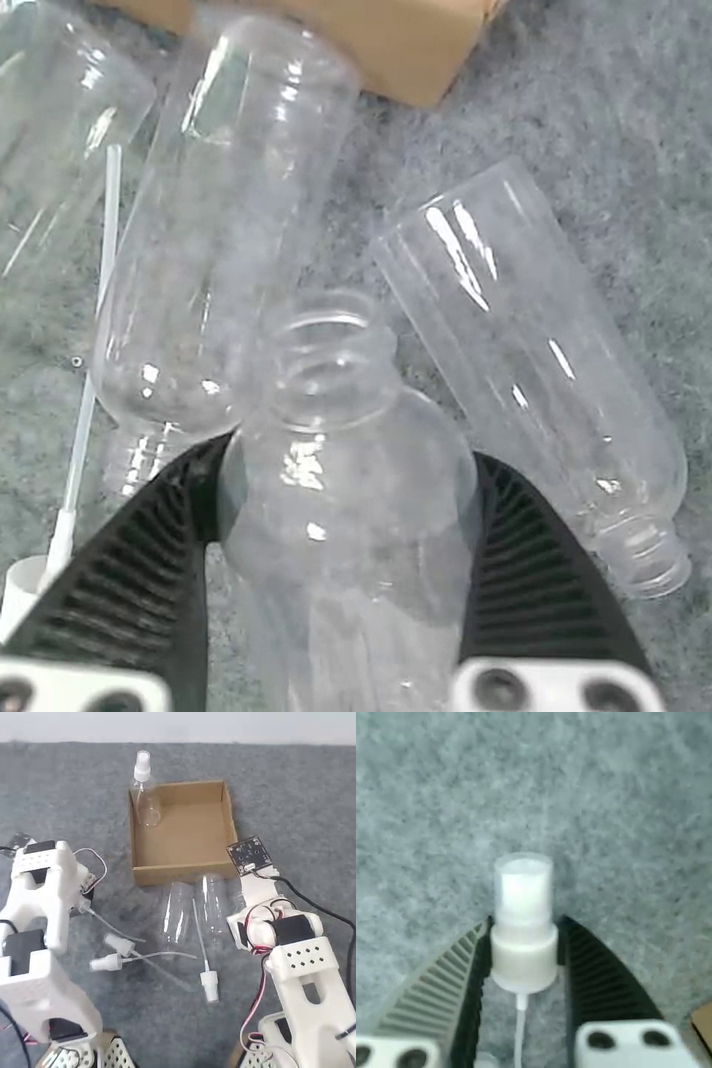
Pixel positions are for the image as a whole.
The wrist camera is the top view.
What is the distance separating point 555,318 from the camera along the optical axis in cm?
19.2

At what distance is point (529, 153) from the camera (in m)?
0.190

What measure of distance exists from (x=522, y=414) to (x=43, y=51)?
6.55 inches

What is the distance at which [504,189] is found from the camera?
0.190 metres

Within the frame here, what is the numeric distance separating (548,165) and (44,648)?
0.552 ft

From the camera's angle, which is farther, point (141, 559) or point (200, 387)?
point (200, 387)

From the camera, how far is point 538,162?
0.190 metres

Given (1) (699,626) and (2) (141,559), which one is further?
(1) (699,626)

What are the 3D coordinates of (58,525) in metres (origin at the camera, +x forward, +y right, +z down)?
(0.180, -0.080, 0.046)

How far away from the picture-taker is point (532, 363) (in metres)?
0.192

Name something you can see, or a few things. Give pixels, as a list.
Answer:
- held bottle (348, 504)

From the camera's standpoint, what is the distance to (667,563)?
7.55 inches

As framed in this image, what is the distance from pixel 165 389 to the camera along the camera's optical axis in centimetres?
17.8

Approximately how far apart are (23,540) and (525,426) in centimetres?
14.2

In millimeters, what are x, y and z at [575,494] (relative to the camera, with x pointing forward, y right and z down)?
(193, 62, 39)

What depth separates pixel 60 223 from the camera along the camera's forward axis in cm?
18.3

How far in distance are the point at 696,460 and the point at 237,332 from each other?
0.134 meters
